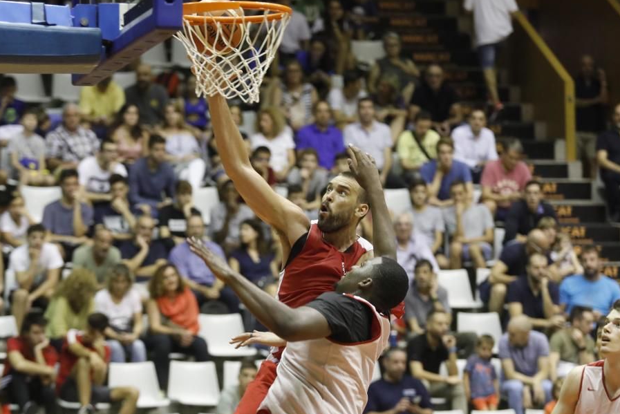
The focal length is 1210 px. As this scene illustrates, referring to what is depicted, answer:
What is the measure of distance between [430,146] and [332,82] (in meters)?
1.64

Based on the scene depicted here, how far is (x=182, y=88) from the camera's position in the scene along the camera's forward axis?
13788 millimetres

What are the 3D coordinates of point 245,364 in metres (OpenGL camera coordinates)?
(-0.54, -1.34, -10.22)

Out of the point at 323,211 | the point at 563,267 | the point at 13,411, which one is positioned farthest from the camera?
the point at 563,267

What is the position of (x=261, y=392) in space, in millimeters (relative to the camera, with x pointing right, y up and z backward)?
(-220, -844, -5473)

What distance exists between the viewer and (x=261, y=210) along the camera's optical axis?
19.1 ft

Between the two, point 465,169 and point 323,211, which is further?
point 465,169

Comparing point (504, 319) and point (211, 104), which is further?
point (504, 319)

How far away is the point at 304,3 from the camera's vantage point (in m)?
15.5

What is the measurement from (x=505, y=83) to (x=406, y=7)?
5.92ft

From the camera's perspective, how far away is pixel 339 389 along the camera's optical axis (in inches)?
202

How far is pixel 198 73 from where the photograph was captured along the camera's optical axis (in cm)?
579

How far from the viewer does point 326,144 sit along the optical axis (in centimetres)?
1337

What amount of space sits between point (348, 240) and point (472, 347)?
19.6 ft

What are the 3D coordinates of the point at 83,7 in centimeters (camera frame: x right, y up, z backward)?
(-101, 89, -537)

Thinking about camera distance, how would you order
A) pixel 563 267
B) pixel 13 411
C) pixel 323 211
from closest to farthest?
pixel 323 211 < pixel 13 411 < pixel 563 267

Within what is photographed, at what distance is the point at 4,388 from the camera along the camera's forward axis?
33.6 ft

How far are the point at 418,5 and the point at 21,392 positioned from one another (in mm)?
9241

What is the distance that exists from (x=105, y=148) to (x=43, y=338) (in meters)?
2.44

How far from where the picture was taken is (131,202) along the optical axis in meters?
12.1

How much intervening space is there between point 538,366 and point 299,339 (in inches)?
275

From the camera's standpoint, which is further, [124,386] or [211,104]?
[124,386]

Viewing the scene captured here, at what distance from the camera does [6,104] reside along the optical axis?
13.0m
